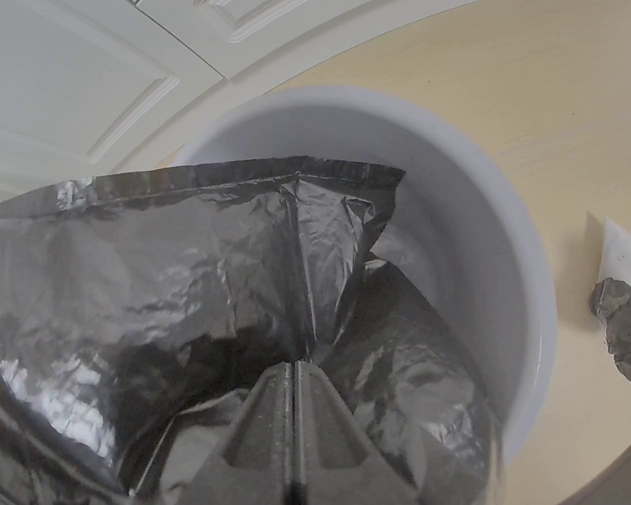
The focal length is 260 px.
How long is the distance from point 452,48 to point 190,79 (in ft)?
1.333

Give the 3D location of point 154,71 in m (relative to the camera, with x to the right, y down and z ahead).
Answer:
(-0.233, -0.266, 0.283)

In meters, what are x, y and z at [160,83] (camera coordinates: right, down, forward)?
(-0.237, -0.262, 0.309)

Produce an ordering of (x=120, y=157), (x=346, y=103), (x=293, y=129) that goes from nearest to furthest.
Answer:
(x=346, y=103), (x=293, y=129), (x=120, y=157)

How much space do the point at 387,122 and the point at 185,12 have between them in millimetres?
325

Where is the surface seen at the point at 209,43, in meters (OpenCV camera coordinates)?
(-0.141, -0.289, 0.274)

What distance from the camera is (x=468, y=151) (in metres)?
0.082

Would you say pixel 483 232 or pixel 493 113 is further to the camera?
pixel 493 113

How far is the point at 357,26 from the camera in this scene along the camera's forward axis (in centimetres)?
30.9

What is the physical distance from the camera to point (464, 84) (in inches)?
11.52

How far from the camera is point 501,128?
0.275m

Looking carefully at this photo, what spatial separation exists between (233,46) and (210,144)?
0.286 m

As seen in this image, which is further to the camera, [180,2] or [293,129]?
[180,2]

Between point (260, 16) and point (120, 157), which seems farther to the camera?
point (120, 157)

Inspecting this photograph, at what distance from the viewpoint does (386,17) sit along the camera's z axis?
11.77 inches

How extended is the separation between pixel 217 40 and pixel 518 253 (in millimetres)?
405

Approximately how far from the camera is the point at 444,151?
0.088m

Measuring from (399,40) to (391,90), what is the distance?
0.325 ft

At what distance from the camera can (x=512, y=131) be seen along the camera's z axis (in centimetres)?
27.0

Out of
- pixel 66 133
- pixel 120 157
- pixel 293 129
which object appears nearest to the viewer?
pixel 293 129

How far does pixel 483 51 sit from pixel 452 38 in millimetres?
52

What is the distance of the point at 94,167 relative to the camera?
1.429 ft

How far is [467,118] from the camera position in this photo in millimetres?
292
